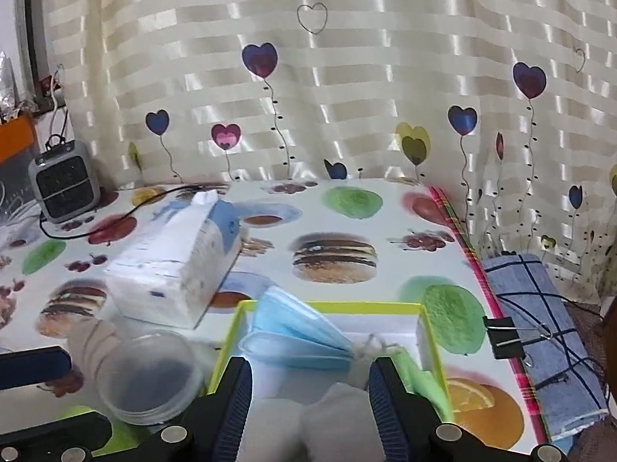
Query: After a horizontal mirror of the image, is the blue face mask found to the right or left of the tissue pack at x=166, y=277?
Result: left
Query: Reading this image like a line of English text, which would you reach first, the tissue pack or the blue face mask?
Result: the tissue pack
